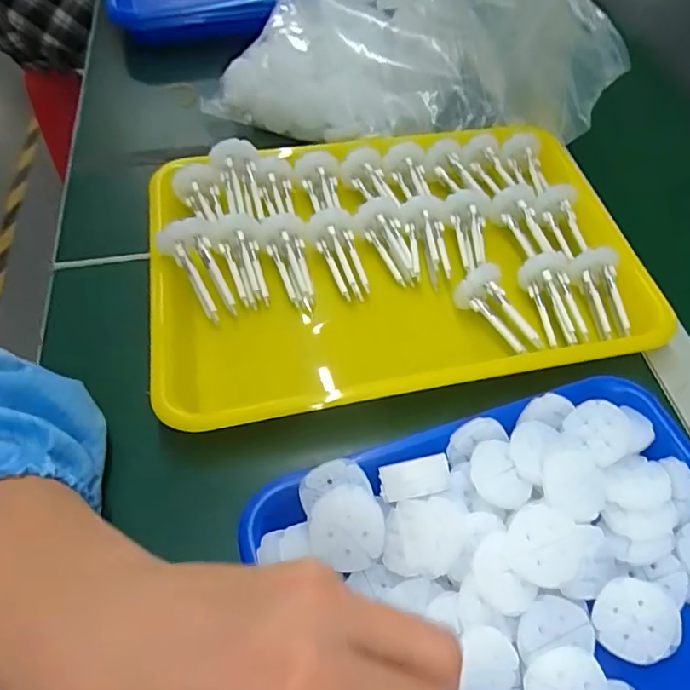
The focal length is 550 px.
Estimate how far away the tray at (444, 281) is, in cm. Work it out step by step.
Opposite edges: (148, 386), (661, 290)
True span ≈ 37.3 cm
Apparent span = √((661 - 148)² + (386 - 290)²) = 522 px
Distance from the camera = focal length × true span / apparent span = 550 × 37.3 / 522 = 39.3 cm
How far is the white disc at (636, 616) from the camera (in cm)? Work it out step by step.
Opposite edges: (591, 620), (681, 620)
True span ≈ 4.2 cm
Apparent span = 681 - 591 = 90 px
Distance from the camera = focal length × true span / apparent span = 550 × 4.2 / 90 = 25.7 cm
